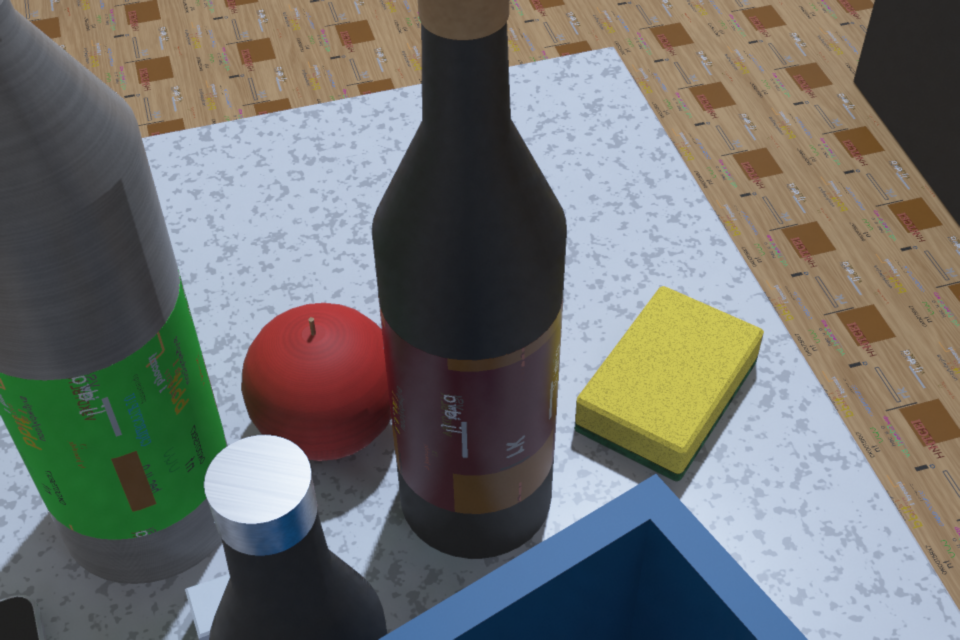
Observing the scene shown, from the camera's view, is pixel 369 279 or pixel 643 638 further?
pixel 369 279

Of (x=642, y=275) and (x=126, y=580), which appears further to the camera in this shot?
(x=642, y=275)

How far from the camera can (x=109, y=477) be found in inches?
20.69

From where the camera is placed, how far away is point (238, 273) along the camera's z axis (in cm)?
72.5

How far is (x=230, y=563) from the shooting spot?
370mm

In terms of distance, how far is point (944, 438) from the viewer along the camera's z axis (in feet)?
4.514

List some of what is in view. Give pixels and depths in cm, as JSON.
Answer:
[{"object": "bottle", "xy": [471, 298], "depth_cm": 45.9}]

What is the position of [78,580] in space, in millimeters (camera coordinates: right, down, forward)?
(-191, 124, 593)

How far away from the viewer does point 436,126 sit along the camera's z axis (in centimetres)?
43.1

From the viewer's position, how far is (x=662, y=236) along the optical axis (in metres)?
0.741

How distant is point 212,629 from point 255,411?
194 mm

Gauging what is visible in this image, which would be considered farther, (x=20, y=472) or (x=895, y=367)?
(x=895, y=367)

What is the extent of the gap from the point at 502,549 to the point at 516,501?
38 mm

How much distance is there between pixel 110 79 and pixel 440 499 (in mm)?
1423

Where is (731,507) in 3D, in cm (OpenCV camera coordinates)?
(12.4, 9.3, 61.6)

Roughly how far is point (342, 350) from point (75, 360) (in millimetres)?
151

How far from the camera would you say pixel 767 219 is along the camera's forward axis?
5.274 ft

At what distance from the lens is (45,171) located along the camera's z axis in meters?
0.415
